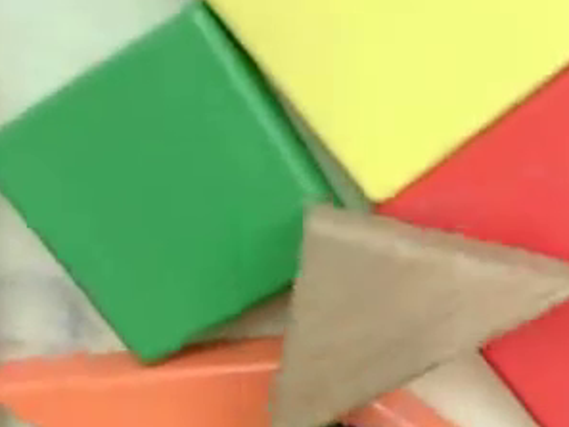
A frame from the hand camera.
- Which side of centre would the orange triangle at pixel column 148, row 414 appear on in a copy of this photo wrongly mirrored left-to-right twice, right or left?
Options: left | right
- left
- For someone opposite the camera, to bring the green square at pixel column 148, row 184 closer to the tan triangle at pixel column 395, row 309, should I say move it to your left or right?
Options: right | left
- left
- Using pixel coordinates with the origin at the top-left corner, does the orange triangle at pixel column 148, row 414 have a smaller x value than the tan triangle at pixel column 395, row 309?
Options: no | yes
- yes
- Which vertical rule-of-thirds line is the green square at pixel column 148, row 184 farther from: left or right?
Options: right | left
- right
